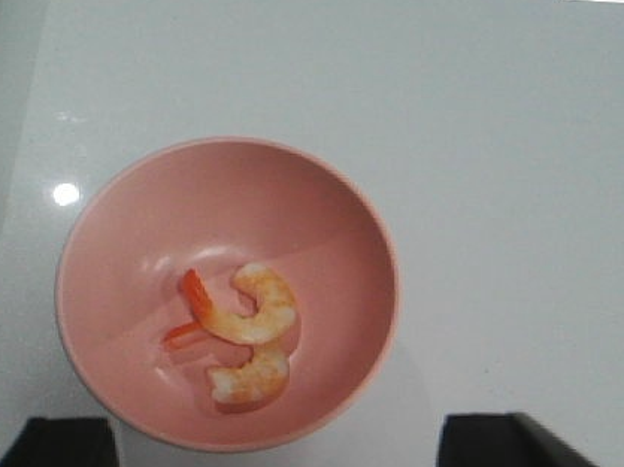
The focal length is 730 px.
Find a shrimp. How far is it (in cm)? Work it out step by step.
Location: (260, 378)
Edges: (212, 383), (288, 366)
Size in the image = √((288 - 212)² + (383 - 366)²) = 78 px
Real size ≈ 3.4 cm
Distance = focal length · real size / size in the image = 730 · 3.4 / 78 = 31.8 cm
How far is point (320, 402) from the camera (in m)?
0.28
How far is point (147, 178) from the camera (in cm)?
31.5
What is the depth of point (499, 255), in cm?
36.1
